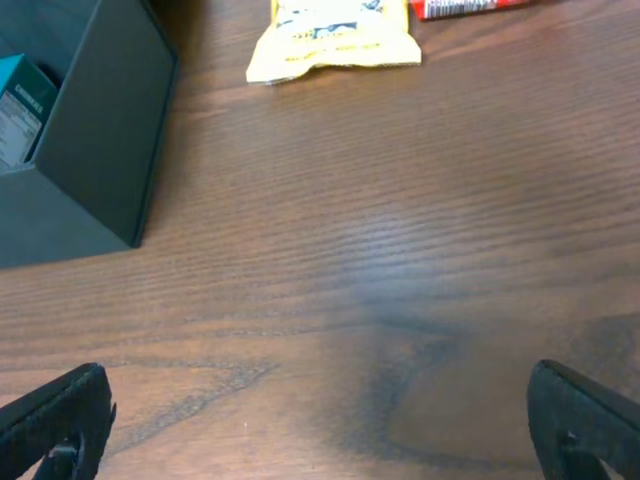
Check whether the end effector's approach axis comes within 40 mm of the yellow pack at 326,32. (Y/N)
N
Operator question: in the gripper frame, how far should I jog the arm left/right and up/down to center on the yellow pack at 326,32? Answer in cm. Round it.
It's 1 cm to the right and 8 cm up.
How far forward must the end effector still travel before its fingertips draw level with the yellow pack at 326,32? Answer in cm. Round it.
Looks like 23 cm.
